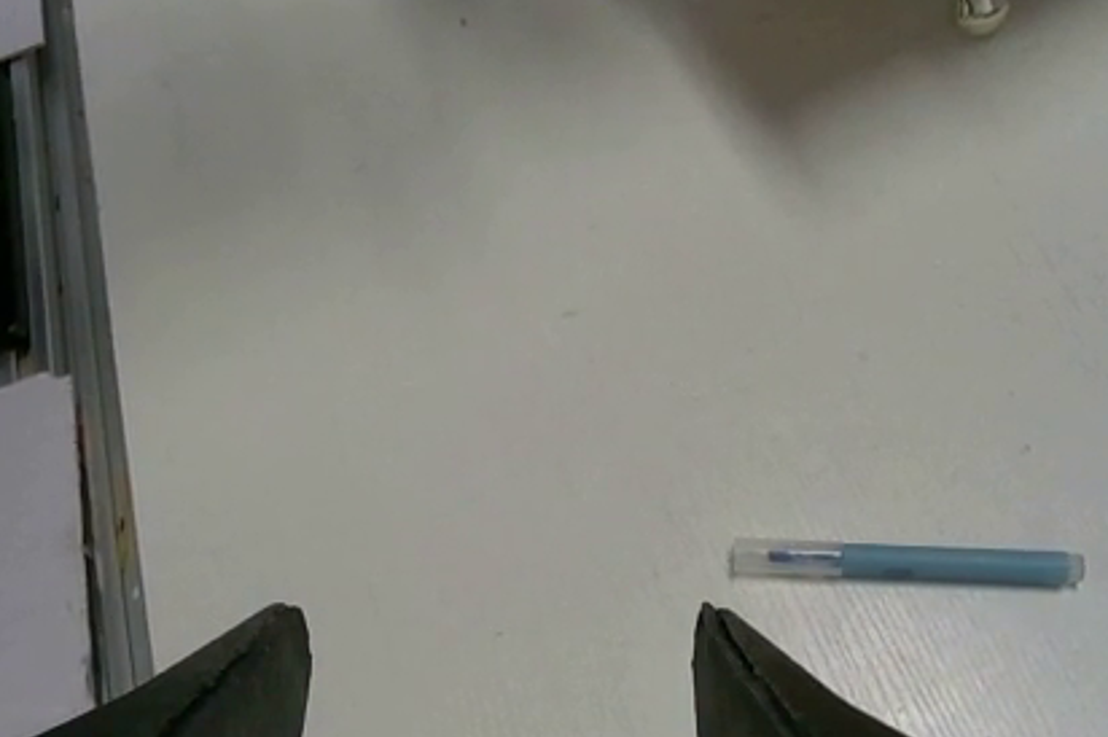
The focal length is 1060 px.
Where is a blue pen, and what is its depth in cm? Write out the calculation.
Pixel: (808, 560)
Opposite edges: (730, 557), (1082, 571)
Size in the image = sqrt((1082 - 730)^2 + (571 - 557)^2) = 352 px
Actual size: about 11.9 cm
Depth = focal length * actual size / size in the image = 1060 * 11.9 / 352 = 35.8 cm
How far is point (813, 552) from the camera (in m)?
0.378
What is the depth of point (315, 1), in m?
0.573
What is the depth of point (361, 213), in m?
0.498
